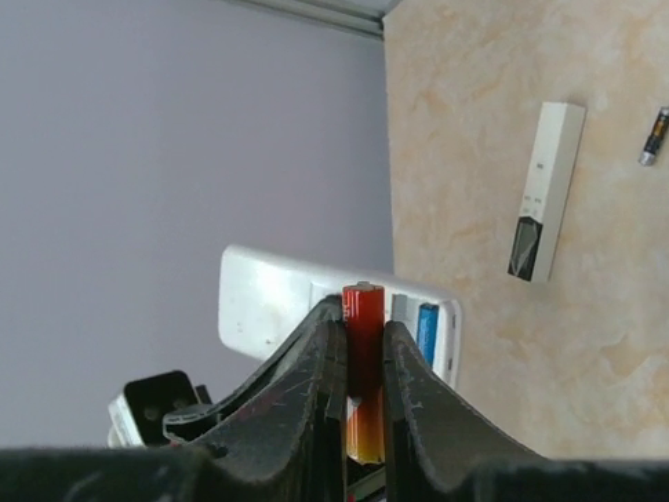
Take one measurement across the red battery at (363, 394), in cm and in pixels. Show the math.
Actual span ≈ 4.1 cm
Edge pixels: (363, 283), (363, 462)
Span in the image = 462 - 283 = 179 px
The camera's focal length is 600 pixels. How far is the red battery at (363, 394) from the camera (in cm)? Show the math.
Distance = focal length * actual span / span in the image = 600 * 4.1 / 179 = 13.7 cm
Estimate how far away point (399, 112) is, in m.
0.757
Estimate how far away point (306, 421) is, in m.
0.085
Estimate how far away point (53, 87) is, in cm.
64.5
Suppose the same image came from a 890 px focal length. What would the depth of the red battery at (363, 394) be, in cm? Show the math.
Distance = focal length * actual span / span in the image = 890 * 4.1 / 179 = 20.4 cm
